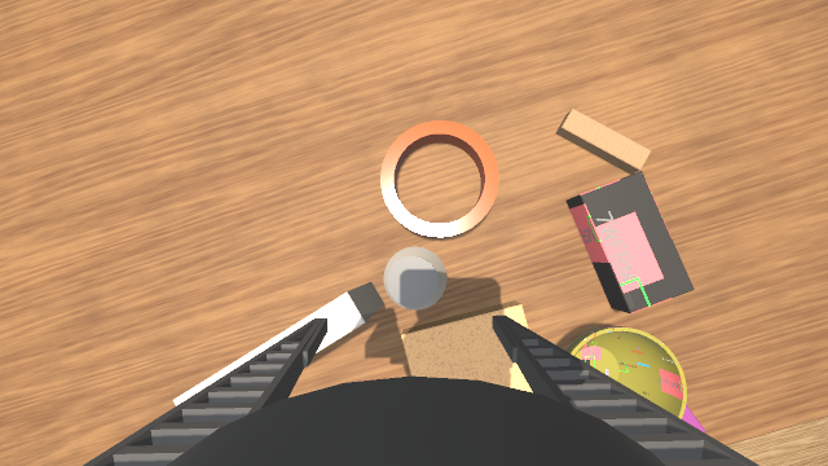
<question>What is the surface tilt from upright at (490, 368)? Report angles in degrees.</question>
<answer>90 deg</answer>
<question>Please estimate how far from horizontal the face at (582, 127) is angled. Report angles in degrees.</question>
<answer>0 deg</answer>
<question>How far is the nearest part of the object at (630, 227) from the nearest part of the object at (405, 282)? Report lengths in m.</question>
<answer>0.122 m</answer>
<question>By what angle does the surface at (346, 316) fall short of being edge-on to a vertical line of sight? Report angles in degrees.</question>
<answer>90 deg</answer>
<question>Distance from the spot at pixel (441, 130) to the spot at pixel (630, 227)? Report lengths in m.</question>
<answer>0.169 m</answer>
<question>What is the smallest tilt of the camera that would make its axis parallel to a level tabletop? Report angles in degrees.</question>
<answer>85 deg</answer>
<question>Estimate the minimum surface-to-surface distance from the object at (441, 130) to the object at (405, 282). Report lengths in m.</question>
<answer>0.011 m</answer>
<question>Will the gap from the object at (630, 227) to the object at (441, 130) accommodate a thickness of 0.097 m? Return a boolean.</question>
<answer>false</answer>
